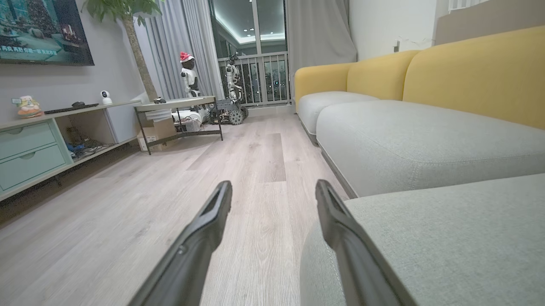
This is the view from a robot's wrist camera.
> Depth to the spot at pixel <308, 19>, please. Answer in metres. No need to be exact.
3.2
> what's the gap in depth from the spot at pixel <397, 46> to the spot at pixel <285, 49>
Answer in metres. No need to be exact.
1.6
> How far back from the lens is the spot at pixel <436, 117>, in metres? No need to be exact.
0.8
